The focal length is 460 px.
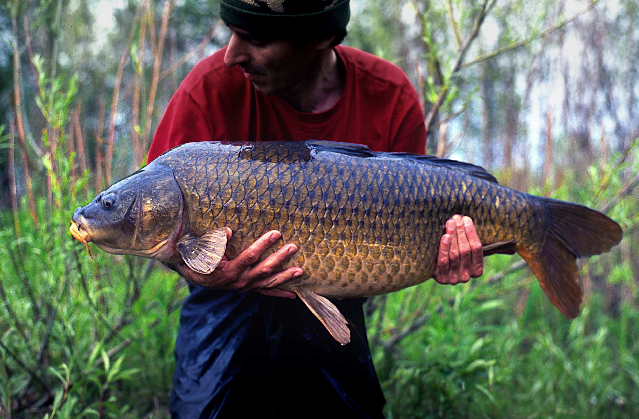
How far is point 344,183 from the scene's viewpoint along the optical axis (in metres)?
1.51

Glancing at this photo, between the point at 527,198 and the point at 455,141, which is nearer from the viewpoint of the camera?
the point at 527,198

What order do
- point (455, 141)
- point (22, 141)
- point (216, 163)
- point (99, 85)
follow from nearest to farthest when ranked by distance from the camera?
1. point (216, 163)
2. point (22, 141)
3. point (455, 141)
4. point (99, 85)

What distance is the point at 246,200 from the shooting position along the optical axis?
1437mm

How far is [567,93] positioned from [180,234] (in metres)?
4.18

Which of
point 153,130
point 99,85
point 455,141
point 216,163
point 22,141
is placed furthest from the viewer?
point 153,130

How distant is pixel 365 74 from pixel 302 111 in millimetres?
324

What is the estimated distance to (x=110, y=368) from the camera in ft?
7.54

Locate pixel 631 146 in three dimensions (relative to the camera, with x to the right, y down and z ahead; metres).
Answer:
(1.59, -0.32, 2.32)

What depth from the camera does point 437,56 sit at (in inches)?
90.4

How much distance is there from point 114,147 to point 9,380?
1509 mm

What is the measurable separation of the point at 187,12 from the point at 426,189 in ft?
46.5

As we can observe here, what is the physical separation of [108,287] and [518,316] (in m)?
3.07

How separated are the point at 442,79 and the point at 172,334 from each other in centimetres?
207

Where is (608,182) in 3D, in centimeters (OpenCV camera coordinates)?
(164, -15, 257)

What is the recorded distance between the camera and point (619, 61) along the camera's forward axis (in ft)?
14.8

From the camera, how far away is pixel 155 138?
1765 mm

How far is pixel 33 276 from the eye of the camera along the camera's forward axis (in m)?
2.46

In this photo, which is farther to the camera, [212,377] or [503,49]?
[503,49]

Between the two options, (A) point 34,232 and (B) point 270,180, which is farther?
(A) point 34,232

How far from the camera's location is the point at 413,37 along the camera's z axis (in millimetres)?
9344

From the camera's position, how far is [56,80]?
6.84ft

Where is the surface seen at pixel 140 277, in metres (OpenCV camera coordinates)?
(-1.03, 0.39, 2.63)
